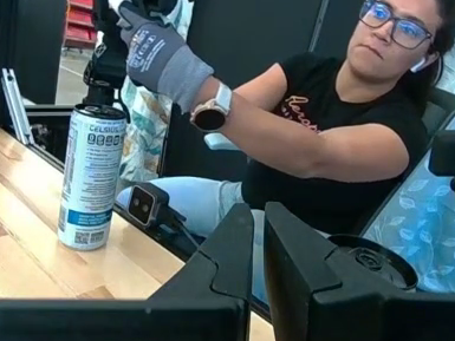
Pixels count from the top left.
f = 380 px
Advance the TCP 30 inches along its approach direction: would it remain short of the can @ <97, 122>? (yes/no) no
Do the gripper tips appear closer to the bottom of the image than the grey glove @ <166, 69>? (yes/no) yes
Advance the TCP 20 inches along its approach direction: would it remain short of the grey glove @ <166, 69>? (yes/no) no
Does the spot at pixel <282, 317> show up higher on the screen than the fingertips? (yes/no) no
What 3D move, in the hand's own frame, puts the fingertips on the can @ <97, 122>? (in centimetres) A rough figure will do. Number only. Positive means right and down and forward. (-14, 4, 28)
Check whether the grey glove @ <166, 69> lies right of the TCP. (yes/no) no
